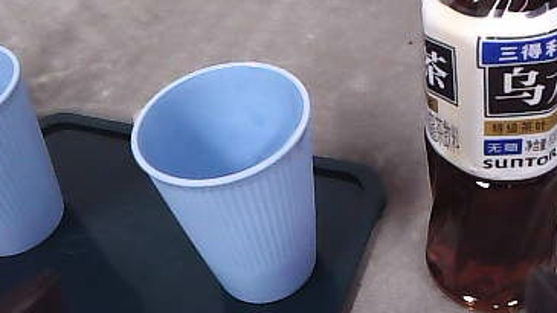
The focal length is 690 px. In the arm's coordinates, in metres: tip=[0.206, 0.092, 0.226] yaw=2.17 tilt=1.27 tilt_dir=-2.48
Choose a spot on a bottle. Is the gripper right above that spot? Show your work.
Bottle: pixel (510, 8)
Where the gripper would land: below the image
Offset right in the image ≈ 0.068 m
Offset up in the image ≈ 0.126 m
Image right, in the arm's axes = (cos(yaw), sin(yaw)) = (cos(2.17), sin(2.17)) = (-0.564, 0.826)
Image up, in the arm's axes = (-sin(yaw), cos(yaw)) = (-0.826, -0.564)
Move = offset right × image right + offset up × image up = 0.068 × (-0.564, 0.826) + 0.126 × (-0.826, -0.564) = (-0.142, -0.015) m
Target = tip + move = (0.206, 0.092) + (-0.142, -0.015) = (0.064, 0.077) m
Distance to move = √((-0.142)² + (-0.015)²) = 0.143 m
Lined up (within 0.02 m)? 0.143 ≥ 0.02, so no
